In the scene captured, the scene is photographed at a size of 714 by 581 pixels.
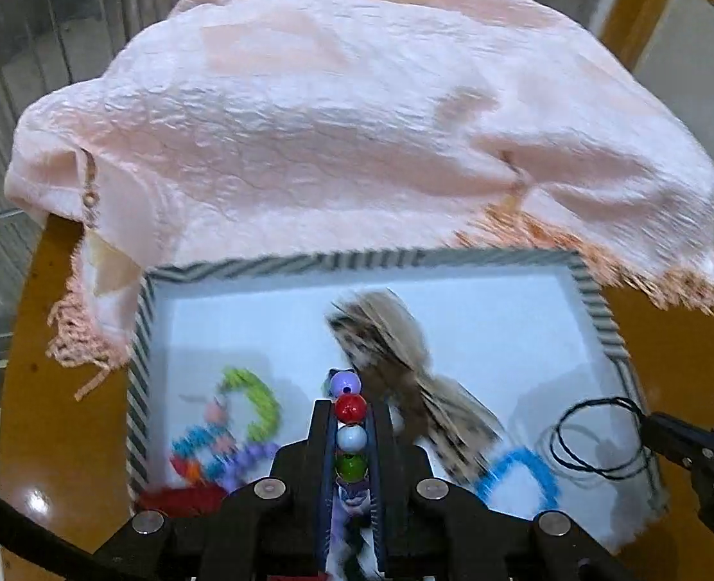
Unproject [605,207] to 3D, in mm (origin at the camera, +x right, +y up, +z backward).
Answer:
(246, 85, -329)

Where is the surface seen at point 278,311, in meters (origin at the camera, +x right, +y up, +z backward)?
(-0.052, -0.014, -0.261)

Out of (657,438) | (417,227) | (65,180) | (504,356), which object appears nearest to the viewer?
(657,438)

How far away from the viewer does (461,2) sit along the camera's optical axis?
1.191 feet

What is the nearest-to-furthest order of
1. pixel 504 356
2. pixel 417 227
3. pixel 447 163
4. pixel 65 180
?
1. pixel 65 180
2. pixel 504 356
3. pixel 447 163
4. pixel 417 227

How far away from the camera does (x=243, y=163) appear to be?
26.3 centimetres

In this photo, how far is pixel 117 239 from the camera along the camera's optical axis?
0.705 ft

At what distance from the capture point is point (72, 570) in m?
0.035

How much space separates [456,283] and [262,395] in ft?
0.546

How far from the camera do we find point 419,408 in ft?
0.718

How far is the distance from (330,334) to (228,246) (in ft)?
0.351

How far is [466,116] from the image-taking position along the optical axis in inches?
11.95

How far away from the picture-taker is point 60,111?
20.0 centimetres

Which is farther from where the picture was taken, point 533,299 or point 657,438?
point 533,299

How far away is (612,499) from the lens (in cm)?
21.9

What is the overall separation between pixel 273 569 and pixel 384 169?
0.281m

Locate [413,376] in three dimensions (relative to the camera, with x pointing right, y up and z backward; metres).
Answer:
(0.033, -0.049, -0.223)

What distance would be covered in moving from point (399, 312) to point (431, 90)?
0.557 ft

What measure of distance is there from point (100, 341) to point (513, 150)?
1.207 feet

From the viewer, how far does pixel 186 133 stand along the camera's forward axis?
23.4 cm

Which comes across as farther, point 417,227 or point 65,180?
point 417,227

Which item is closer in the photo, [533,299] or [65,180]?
[65,180]

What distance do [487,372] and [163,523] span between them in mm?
240
